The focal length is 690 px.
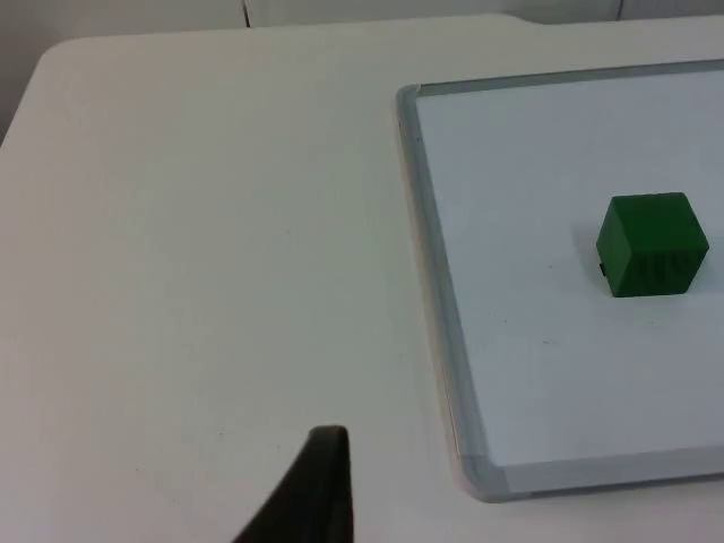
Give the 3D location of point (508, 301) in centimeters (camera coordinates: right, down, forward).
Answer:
(9.9, 1.2, 48.3)

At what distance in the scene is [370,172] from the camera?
1.898 ft

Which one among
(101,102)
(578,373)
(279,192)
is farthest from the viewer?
(101,102)

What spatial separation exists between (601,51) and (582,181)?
199 mm

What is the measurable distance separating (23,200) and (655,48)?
594 mm

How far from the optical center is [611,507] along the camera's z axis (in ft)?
1.279

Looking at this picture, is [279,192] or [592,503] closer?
[592,503]

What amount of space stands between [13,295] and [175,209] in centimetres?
13.3

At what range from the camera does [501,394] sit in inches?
17.17

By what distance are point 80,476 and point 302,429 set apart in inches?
5.19

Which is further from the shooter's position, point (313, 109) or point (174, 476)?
point (313, 109)

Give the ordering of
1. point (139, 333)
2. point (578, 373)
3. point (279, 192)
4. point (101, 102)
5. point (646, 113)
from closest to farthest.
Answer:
1. point (578, 373)
2. point (139, 333)
3. point (279, 192)
4. point (646, 113)
5. point (101, 102)

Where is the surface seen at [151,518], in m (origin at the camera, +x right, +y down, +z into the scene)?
(-0.121, 0.132, 0.394)

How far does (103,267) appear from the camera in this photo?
0.519m

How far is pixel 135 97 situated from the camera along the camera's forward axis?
0.657 metres

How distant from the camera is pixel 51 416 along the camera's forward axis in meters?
0.439

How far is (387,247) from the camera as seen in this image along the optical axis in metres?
0.523

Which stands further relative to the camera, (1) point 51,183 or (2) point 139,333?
(1) point 51,183

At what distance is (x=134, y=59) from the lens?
70.1 cm

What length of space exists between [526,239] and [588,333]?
91mm

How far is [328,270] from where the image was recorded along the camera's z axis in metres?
0.510

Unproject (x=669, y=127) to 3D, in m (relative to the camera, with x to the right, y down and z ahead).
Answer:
(0.258, -0.134, 0.597)

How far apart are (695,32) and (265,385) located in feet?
1.852
